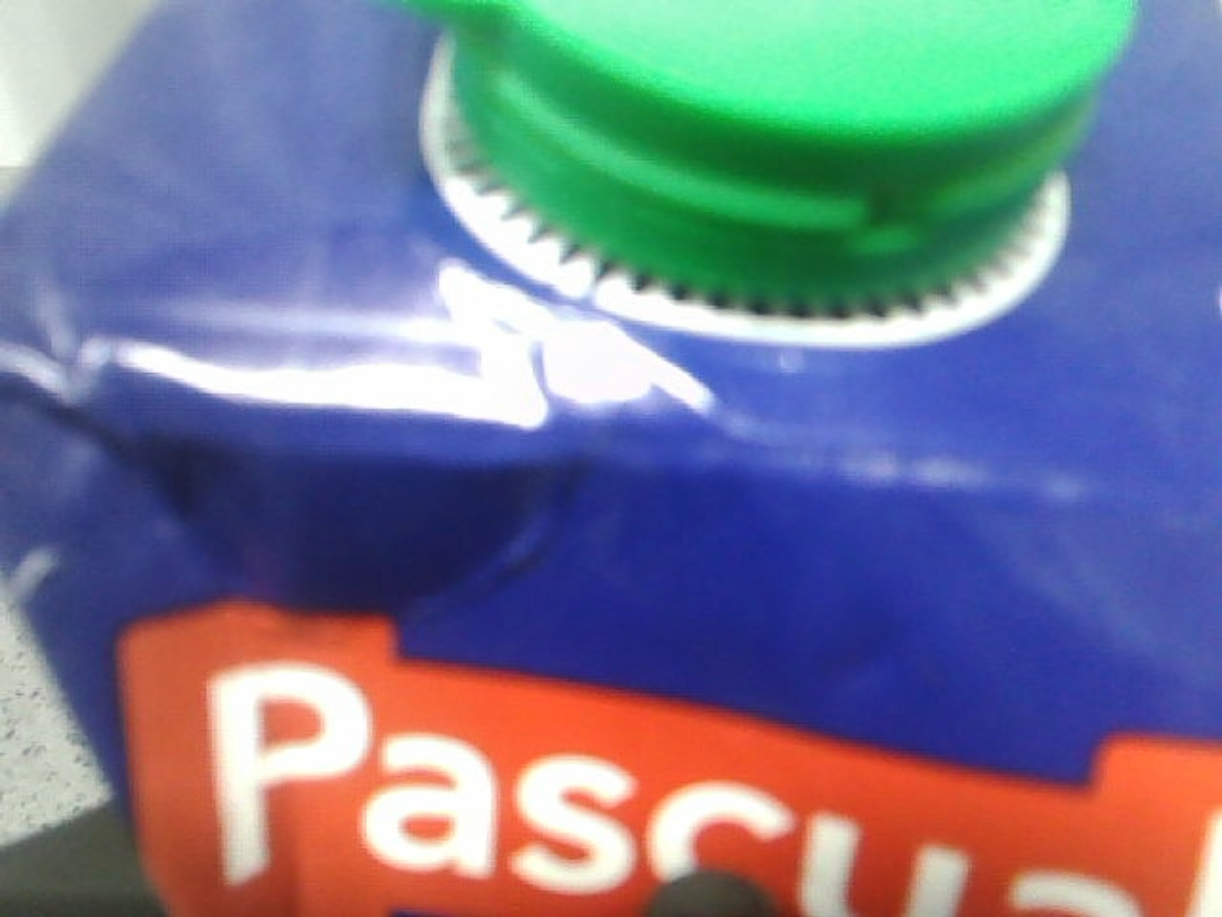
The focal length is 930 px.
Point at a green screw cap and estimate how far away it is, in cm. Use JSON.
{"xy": [787, 151], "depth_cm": 5.7}
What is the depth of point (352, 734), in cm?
6.5
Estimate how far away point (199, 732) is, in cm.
6.7
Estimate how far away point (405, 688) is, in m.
0.06
